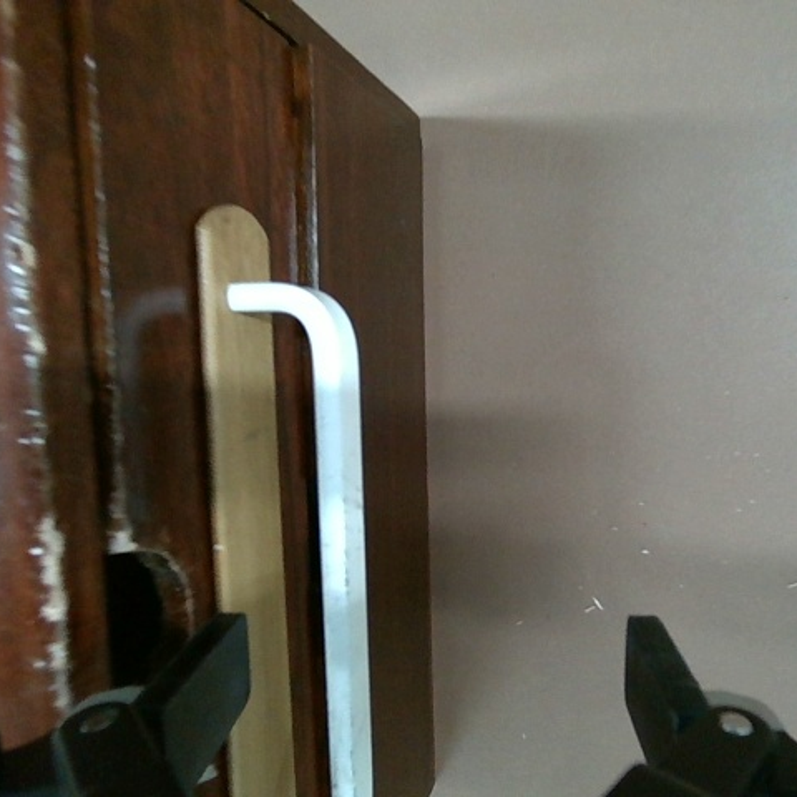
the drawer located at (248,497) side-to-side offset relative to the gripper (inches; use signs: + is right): -2.0
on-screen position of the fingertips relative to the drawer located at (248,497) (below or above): below
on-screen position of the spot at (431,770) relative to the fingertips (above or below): below
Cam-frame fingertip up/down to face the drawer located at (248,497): up
